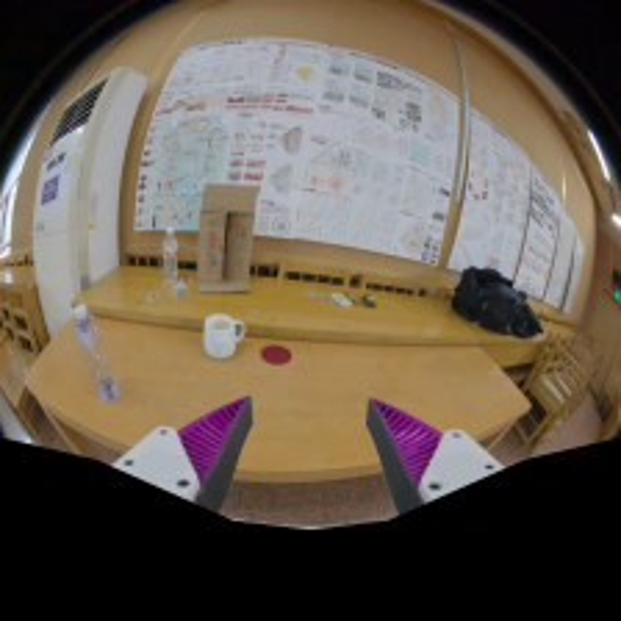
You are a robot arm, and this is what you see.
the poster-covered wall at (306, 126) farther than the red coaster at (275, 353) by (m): 0.171
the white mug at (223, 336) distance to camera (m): 0.588
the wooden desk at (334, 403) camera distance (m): 0.560
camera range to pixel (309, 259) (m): 1.171
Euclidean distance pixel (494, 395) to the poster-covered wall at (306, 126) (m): 1.348
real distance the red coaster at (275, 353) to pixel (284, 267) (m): 0.562
